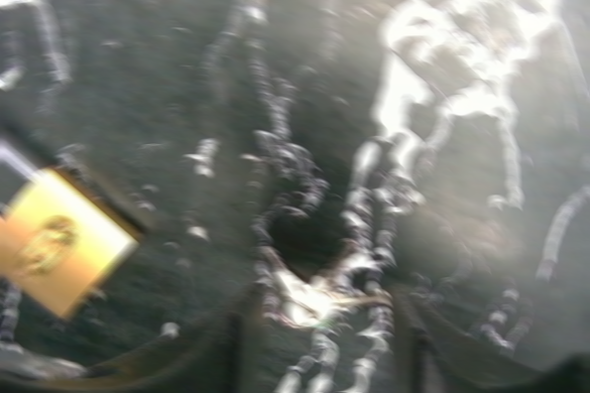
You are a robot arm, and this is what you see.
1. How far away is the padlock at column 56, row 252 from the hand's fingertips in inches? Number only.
4.8
